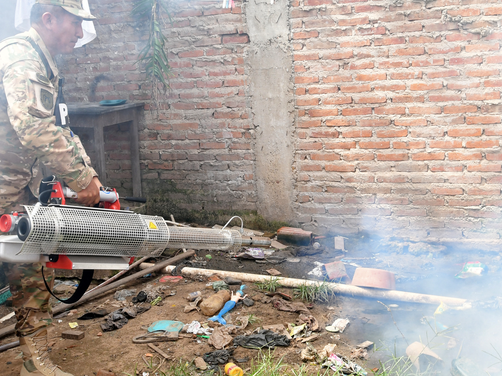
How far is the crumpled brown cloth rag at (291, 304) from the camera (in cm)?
419.9
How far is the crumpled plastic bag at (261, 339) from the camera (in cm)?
364.6
